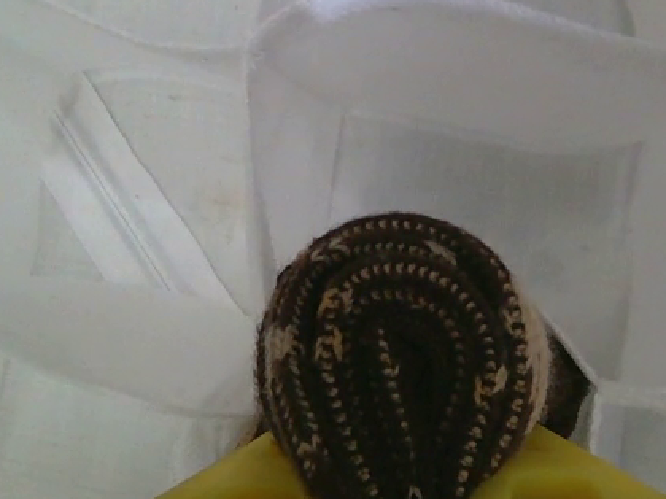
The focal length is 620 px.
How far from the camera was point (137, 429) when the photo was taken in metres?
0.177

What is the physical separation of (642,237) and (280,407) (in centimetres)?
11.4

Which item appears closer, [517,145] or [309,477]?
[309,477]

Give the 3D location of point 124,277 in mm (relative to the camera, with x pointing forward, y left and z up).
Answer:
(184, 59, -8)

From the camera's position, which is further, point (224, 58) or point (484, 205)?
point (224, 58)

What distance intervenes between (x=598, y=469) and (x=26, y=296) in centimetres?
17.2

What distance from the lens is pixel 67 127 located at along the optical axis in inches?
7.69

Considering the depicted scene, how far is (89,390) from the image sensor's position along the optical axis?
182 millimetres

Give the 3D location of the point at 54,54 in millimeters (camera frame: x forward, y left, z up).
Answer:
(200, 87, 61)

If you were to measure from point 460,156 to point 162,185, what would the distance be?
0.086m

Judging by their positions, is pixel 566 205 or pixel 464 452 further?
pixel 566 205

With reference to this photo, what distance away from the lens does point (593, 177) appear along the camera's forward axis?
0.153 meters

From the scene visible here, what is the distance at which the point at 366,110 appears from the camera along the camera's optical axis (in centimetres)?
17.1

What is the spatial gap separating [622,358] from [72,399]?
15.0cm

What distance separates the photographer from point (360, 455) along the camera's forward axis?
0.225ft

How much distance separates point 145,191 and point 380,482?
139 mm

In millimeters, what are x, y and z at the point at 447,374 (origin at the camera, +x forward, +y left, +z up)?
(70, -13, -14)

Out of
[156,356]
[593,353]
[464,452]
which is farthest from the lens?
[156,356]

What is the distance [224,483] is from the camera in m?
0.073

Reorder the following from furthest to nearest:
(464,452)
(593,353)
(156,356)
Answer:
(156,356)
(593,353)
(464,452)

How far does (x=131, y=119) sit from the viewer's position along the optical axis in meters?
0.190

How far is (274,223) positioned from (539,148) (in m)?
0.073

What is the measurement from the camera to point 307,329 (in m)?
0.072
